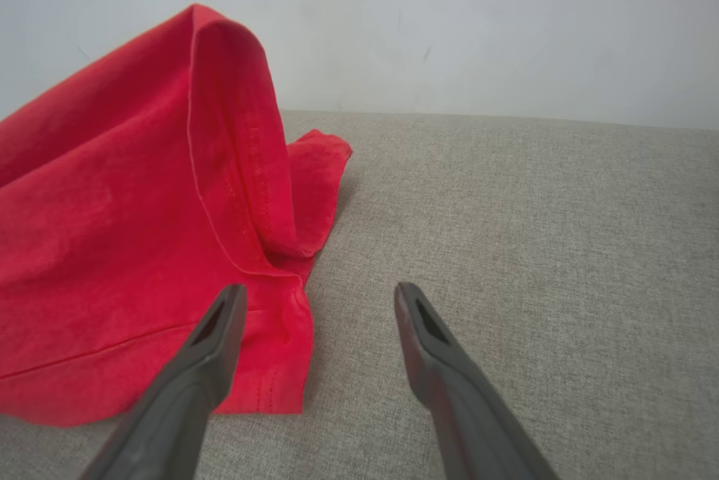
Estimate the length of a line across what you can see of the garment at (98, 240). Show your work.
Physical size: about 14.2 cm
Endpoints: (98, 61), (98, 418)
Apparent size = 418 - 61 = 357 px
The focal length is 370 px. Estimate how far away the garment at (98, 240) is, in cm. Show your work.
Depth = focal length * physical size / apparent size = 370 * 14.2 / 357 = 14.7 cm
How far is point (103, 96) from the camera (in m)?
0.14
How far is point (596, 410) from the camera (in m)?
0.14
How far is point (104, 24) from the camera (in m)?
0.52
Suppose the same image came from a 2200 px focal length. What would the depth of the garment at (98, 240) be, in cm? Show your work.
Depth = focal length * physical size / apparent size = 2200 * 14.2 / 357 = 87.5 cm
